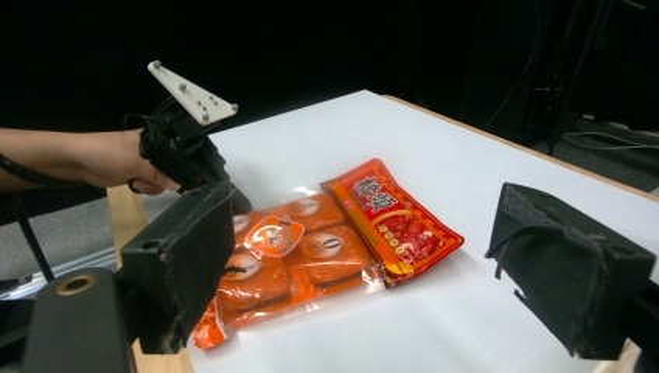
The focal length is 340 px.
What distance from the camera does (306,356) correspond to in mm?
263

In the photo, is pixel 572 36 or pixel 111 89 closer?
pixel 111 89

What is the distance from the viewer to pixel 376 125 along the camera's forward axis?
1.996 feet

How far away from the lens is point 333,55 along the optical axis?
144.0cm

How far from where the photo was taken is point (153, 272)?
0.07 m

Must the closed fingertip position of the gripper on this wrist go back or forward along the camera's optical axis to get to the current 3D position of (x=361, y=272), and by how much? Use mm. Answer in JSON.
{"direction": "forward", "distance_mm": 204}

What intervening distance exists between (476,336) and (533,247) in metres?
0.22

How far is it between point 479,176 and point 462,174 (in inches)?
0.86

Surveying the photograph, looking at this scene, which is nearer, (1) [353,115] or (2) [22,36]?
(1) [353,115]

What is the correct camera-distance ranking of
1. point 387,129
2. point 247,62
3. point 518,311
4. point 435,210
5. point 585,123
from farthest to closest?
point 585,123, point 247,62, point 387,129, point 435,210, point 518,311

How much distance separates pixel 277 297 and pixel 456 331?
15.3 centimetres

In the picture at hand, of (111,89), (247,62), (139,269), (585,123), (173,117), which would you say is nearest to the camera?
(139,269)

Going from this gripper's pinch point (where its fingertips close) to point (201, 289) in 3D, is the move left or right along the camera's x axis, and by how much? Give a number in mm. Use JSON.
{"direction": "left", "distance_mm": 39}

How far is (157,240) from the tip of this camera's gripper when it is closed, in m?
0.06

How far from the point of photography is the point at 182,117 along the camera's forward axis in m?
0.34

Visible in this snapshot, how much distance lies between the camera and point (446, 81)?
1.58 m

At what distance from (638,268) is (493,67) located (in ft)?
5.33

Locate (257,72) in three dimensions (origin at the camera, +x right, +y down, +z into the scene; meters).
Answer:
(-0.273, -0.434, 1.288)

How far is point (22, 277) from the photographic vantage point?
121.2 centimetres

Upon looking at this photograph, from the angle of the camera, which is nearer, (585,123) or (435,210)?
(435,210)

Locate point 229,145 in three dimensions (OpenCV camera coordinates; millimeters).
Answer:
(-171, -70, 580)

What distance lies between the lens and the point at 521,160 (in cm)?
47.9

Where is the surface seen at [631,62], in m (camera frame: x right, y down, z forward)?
(1.540, -0.625, 1.708)

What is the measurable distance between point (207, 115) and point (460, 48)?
1421 millimetres

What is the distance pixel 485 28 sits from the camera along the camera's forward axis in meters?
1.38

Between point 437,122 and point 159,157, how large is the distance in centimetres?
45.8

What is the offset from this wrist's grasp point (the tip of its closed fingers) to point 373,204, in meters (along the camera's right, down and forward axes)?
(0.041, 0.014, 0.261)
